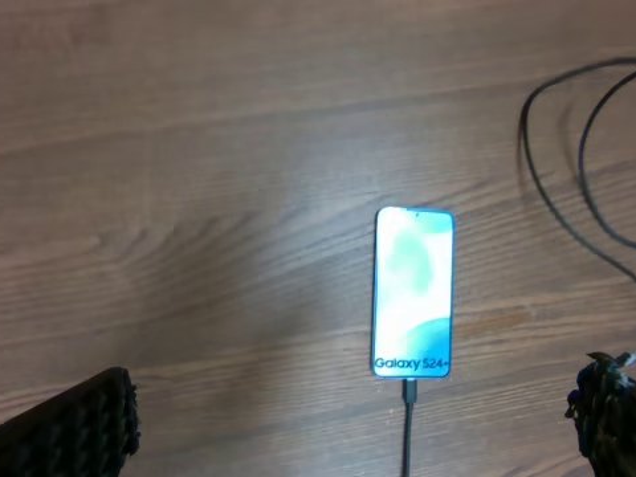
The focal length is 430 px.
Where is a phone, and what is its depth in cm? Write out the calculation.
Location: (415, 231)
Endpoints: (411, 378), (416, 209)
Span in pixels = √((416 − 411)² + (378 − 209)²) = 169 px
Real span ≈ 15.9 cm
Depth = focal length × real span ÷ span in pixels = 430 × 15.9 ÷ 169 = 40.5 cm
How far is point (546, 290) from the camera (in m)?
0.434
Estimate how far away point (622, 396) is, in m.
0.082
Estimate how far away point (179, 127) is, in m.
0.395
